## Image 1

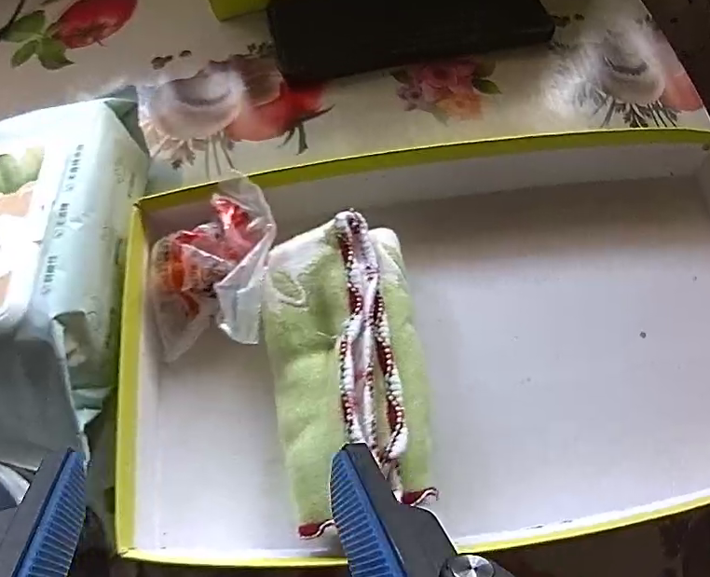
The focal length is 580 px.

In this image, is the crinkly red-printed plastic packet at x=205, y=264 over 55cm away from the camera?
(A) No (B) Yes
A
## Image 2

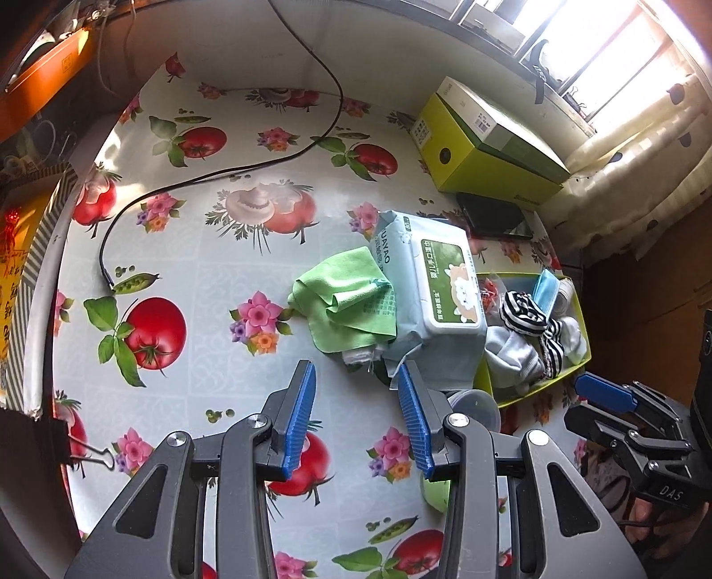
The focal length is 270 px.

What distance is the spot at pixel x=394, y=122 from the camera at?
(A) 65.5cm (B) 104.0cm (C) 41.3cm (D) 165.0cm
C
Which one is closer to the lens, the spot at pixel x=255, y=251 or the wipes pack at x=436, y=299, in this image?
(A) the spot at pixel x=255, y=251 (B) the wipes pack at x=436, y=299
B
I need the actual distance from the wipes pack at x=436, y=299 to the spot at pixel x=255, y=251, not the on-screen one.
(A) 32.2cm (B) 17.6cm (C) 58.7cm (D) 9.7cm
B
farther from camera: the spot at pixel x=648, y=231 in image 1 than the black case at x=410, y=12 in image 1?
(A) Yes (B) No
B
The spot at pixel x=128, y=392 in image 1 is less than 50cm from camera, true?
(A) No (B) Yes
B
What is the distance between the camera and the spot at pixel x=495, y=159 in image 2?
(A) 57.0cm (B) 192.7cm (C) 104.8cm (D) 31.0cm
D
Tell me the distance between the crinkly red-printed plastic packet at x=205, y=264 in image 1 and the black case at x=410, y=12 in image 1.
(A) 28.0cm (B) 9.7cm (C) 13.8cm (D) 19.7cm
D
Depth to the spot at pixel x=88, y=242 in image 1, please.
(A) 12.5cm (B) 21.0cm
B
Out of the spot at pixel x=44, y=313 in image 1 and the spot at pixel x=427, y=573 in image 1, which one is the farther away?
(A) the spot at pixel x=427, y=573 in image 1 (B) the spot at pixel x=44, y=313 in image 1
B
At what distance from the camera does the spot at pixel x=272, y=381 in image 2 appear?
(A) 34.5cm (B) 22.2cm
B
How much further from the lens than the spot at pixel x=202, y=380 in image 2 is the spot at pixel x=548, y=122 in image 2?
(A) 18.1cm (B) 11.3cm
A
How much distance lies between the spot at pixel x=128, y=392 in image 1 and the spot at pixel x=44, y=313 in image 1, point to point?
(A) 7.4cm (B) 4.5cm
B
